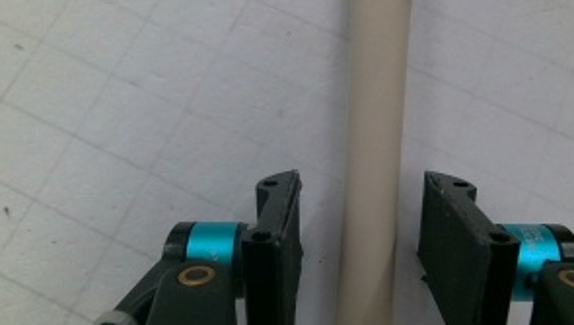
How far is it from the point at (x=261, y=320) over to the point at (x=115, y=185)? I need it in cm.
Somewhere around 6.5 cm.

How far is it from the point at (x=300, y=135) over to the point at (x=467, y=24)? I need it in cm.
Somewhere around 6.1 cm.

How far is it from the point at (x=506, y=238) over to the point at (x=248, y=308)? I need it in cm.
Somewhere around 4.4 cm.

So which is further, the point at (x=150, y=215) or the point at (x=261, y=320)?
The point at (x=150, y=215) is the more distant one.

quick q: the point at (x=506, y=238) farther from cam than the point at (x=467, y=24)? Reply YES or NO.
NO.

